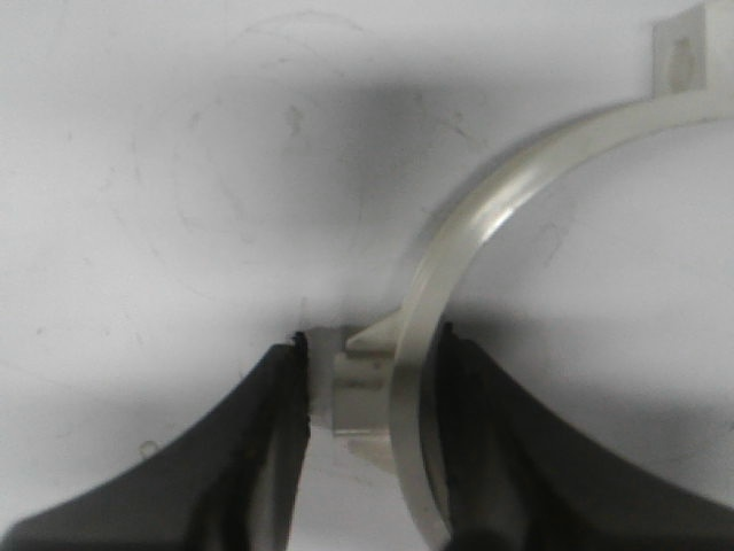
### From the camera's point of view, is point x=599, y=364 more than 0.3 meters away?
No

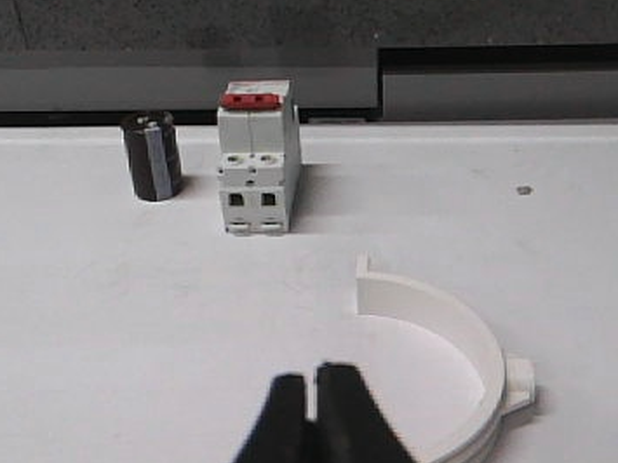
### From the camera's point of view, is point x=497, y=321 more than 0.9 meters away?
No

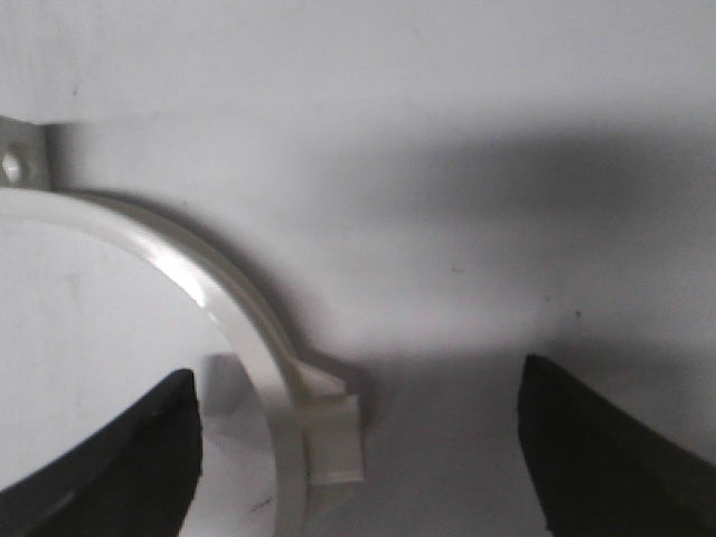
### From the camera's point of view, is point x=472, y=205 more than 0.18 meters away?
No

